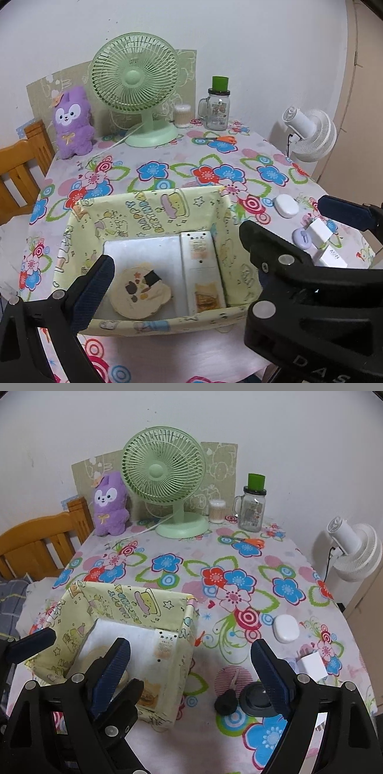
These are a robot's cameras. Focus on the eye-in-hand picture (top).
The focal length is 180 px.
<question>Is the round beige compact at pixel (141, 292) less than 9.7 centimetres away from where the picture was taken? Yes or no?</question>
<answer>no</answer>
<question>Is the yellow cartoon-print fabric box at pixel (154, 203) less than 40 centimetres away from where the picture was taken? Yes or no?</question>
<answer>yes</answer>
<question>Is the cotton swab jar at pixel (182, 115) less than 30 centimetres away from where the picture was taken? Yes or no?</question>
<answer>no</answer>
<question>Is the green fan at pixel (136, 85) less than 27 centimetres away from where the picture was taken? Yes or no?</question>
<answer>no</answer>
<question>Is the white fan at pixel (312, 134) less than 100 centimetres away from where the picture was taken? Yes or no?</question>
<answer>yes</answer>
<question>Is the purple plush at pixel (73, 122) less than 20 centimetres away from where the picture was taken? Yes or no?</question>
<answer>no</answer>
